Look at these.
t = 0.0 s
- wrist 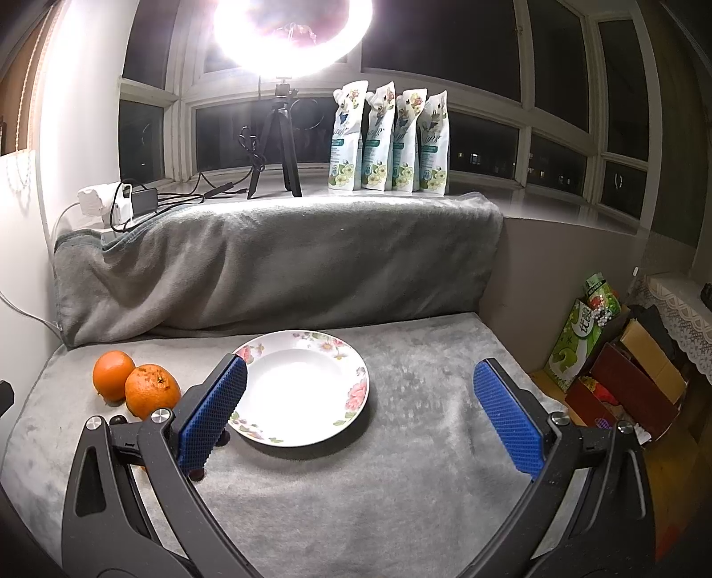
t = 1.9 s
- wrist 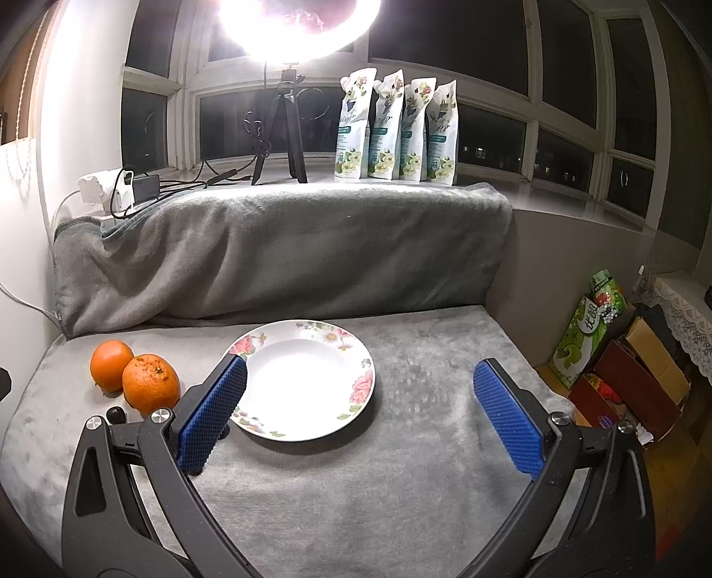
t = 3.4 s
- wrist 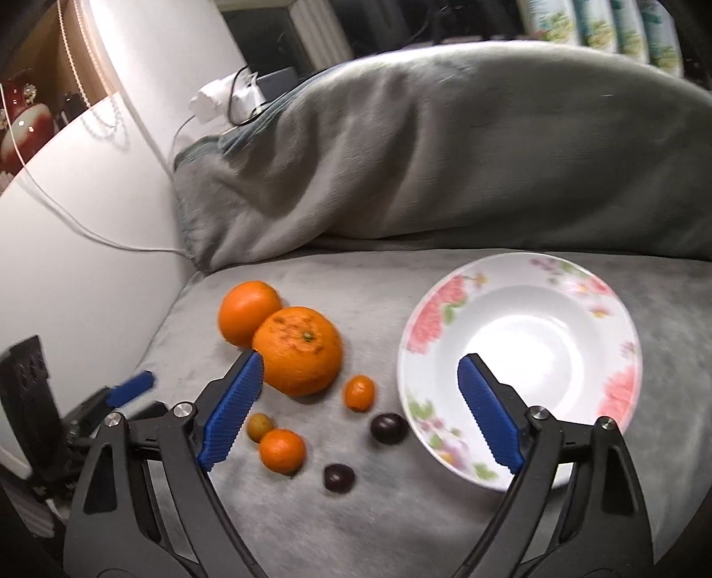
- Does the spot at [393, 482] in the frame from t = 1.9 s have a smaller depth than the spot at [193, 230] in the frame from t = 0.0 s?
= Yes
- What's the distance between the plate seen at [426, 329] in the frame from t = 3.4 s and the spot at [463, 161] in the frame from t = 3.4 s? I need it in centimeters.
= 14
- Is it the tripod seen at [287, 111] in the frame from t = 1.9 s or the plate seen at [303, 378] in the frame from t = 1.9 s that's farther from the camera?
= tripod
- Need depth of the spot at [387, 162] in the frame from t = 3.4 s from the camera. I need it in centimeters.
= 22
